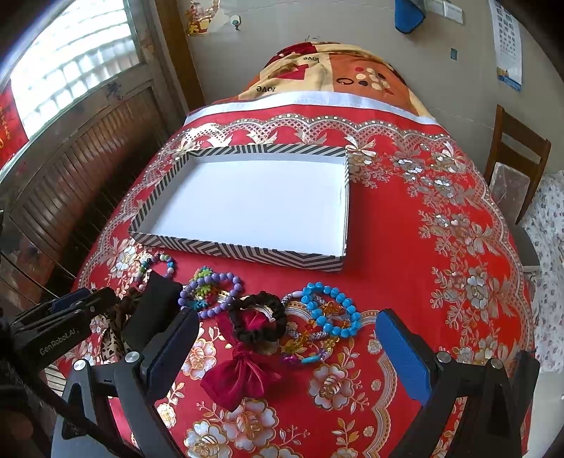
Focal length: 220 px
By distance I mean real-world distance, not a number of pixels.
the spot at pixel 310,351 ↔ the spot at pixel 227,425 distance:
12.2 centimetres.
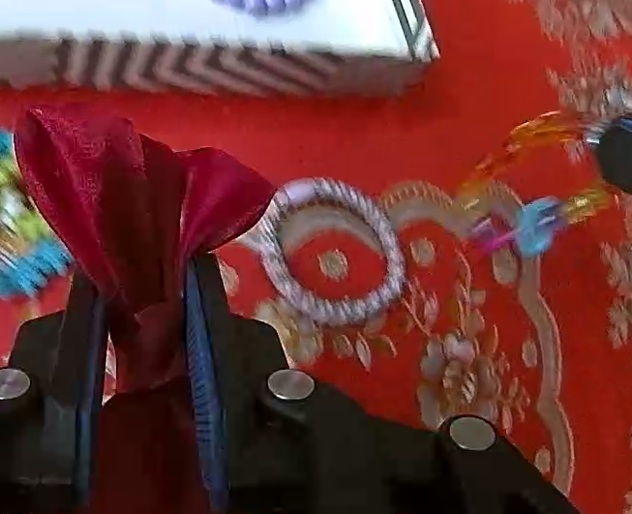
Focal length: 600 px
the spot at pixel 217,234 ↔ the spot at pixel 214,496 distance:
6.1 centimetres.
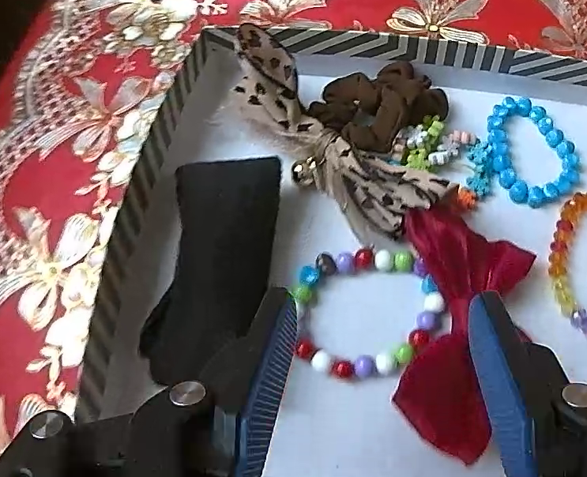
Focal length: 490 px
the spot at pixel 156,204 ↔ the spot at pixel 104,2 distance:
21.4 centimetres.
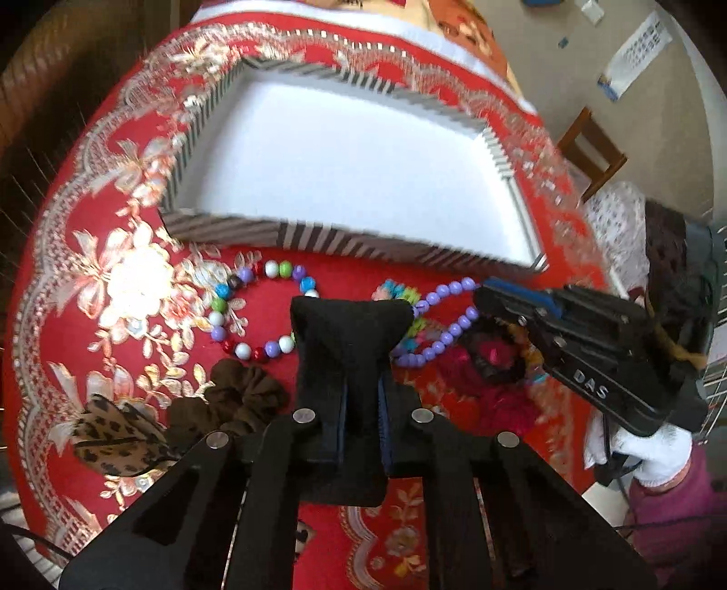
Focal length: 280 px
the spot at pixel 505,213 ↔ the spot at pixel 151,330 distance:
35.9 centimetres.
